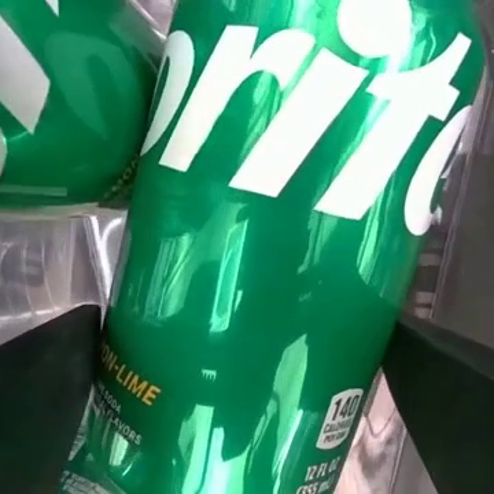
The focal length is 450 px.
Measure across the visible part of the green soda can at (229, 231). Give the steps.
True span ≈ 5.4 cm
Edge pixels: (131, 209), (411, 273)
Span in pixels = √((411 − 131)² + (273 − 209)²) = 287 px
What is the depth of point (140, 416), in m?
0.08
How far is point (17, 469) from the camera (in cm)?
6.6
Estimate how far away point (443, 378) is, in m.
0.08
